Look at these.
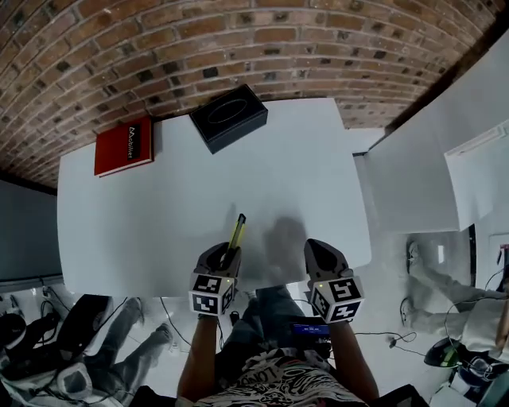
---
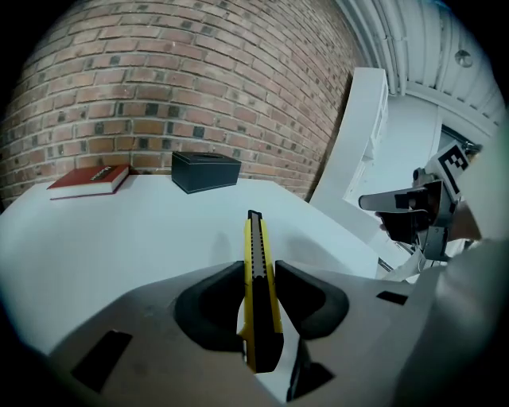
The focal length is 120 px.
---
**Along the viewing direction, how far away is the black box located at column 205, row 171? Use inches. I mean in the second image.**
12.3 inches

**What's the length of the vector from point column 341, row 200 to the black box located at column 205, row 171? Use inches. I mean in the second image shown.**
35.5 inches

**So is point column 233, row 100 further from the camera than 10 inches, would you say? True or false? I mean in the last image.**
True

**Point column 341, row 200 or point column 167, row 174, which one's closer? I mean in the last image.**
Point column 167, row 174

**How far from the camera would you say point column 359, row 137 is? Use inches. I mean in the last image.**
24.5 inches

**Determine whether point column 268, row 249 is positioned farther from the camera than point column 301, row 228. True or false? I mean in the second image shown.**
False

